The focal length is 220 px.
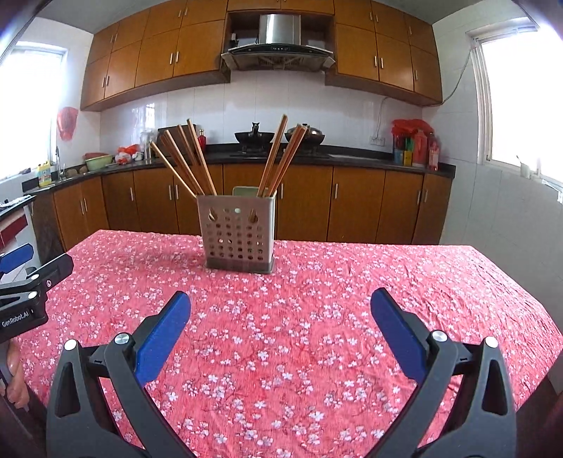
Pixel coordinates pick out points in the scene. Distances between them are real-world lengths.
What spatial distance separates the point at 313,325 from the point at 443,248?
0.505 meters

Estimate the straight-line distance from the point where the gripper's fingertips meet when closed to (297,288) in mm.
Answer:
241

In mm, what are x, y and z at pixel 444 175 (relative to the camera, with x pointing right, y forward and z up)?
(1435, 1471, 465)

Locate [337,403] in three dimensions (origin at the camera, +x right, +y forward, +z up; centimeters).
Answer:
(5.9, 16.5, -18.0)

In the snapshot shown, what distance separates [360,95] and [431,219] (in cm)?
136.1

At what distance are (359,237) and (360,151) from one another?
2.936ft

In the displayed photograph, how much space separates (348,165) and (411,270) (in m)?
1.191

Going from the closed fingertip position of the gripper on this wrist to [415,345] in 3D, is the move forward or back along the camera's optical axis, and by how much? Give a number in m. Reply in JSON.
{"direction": "back", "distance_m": 0.068}

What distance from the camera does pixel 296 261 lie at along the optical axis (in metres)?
0.446

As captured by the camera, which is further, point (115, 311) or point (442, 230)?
point (442, 230)

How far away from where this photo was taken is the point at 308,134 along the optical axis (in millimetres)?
1538

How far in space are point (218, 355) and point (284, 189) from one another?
135.4 centimetres

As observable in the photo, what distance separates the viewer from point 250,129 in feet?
6.094

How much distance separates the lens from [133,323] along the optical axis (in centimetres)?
24.1

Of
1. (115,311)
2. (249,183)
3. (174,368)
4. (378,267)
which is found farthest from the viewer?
(249,183)

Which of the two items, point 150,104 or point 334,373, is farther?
point 150,104

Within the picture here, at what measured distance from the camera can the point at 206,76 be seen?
144.1cm

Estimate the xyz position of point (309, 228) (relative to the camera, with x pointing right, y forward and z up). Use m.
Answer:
(0.214, 1.620, 0.004)

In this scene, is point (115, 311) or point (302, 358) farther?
point (115, 311)

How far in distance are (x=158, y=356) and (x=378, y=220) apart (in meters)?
1.753

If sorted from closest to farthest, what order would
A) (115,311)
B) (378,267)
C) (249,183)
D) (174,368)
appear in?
(174,368)
(115,311)
(378,267)
(249,183)

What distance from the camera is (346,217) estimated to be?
1.597 meters

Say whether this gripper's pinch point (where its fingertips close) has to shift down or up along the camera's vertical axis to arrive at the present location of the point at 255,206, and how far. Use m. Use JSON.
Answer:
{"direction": "up", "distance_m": 0.072}

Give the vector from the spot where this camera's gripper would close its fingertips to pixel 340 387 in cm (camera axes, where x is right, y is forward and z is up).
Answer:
(6.4, 5.5, -13.6)

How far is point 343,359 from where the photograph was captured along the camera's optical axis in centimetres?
22.1

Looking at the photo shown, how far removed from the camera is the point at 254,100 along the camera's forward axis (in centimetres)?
175.7

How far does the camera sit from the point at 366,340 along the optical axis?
24.5 centimetres
